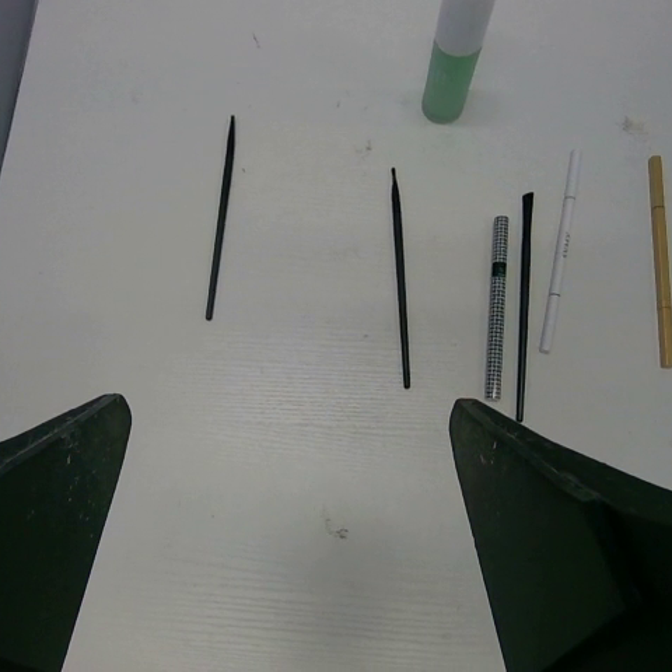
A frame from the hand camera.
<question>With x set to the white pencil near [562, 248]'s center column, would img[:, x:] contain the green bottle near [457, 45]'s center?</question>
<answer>no</answer>
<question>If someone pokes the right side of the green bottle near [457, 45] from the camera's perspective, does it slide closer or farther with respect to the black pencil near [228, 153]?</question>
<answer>closer</answer>
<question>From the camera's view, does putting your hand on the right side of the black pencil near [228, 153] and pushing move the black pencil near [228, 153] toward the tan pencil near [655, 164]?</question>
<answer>no</answer>
